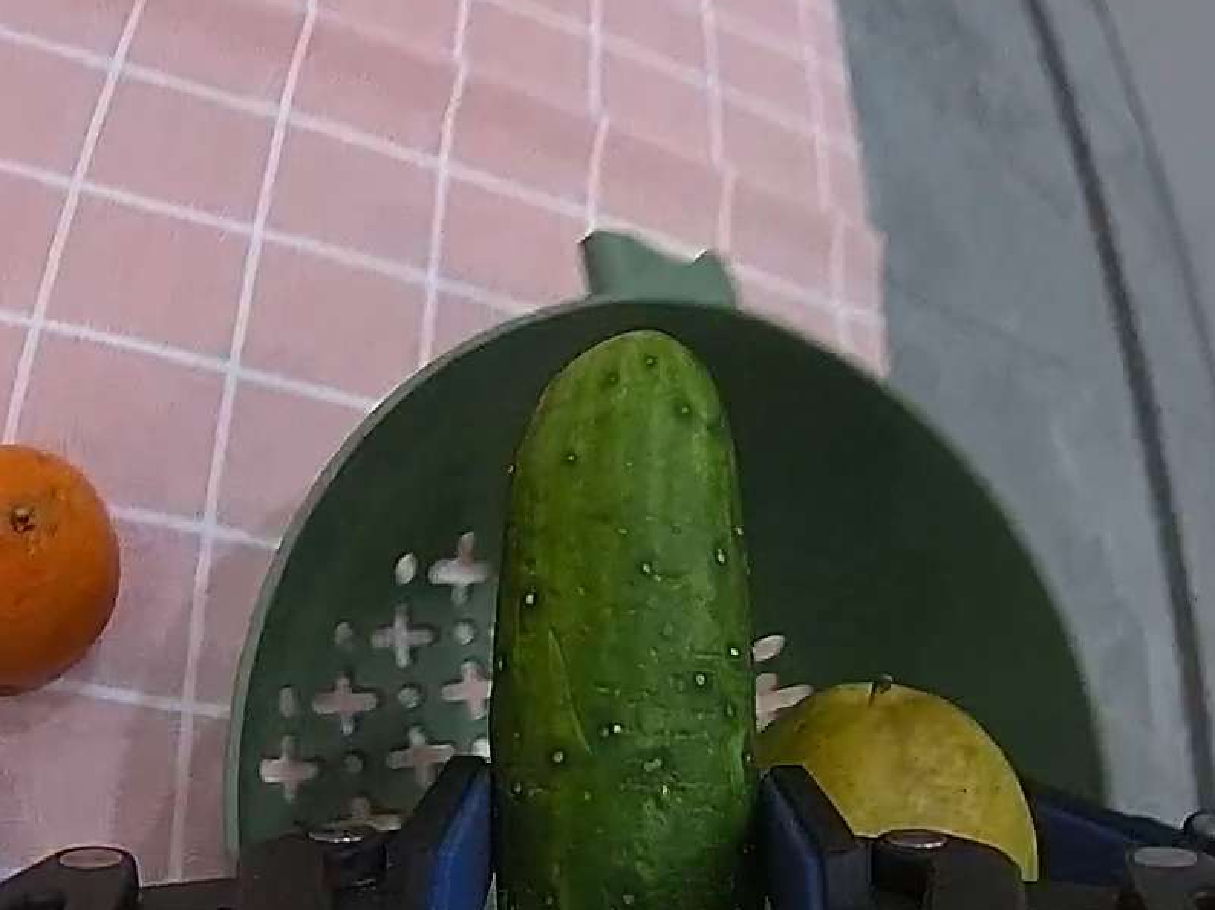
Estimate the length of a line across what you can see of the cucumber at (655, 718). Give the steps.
Actual size ≈ 3.1 cm
Endpoints: (492, 725), (753, 715)
Apparent size = √((753 − 492)² + (725 − 715)²) = 261 px
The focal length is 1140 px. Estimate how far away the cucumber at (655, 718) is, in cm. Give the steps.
Depth = focal length × actual size ÷ apparent size = 1140 × 3.1 ÷ 261 = 13.5 cm
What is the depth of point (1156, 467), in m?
1.246
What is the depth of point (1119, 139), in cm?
149.9
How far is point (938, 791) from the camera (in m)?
0.171
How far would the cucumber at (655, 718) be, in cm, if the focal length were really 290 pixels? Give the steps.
Depth = focal length × actual size ÷ apparent size = 290 × 3.1 ÷ 261 = 3.4 cm
